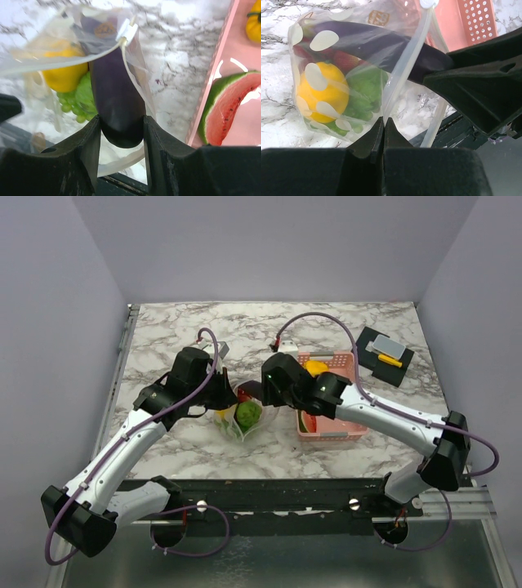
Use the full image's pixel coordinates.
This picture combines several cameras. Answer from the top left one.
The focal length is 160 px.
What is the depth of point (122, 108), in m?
0.133
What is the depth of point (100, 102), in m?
0.138
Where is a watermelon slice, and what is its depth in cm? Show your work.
Position in the image: (232, 106)
Opposite edges: (201, 138), (245, 72)
Size in pixels = sqrt((245 - 201)^2 + (138 - 72)^2) = 79 px
Physical size ≈ 12.5 cm
Distance from the camera = focal length * physical size / size in pixels = 160 * 12.5 / 79 = 25.3 cm
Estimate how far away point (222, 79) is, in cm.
26.2
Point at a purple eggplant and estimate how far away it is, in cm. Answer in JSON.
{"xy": [114, 93], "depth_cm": 13.5}
